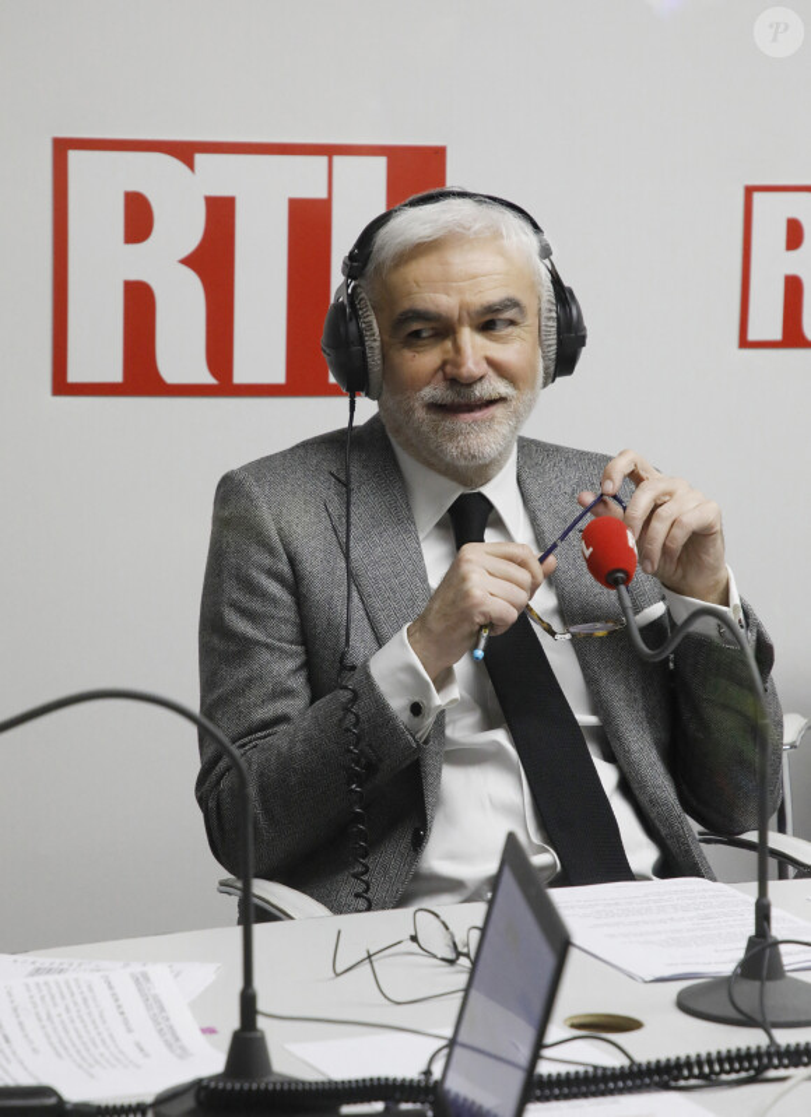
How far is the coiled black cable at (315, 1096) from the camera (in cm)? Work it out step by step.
Edge pixels: (196, 1097), (434, 1094)
True size ≈ 14.9 cm
Size in the image = sqrt((434 - 196)^2 + (1097 - 1094)^2) = 238 px
Focal length ≈ 4320 px
Distance from the camera = focal length * true size / size in the image = 4320 * 14.9 / 238 = 270.5 cm
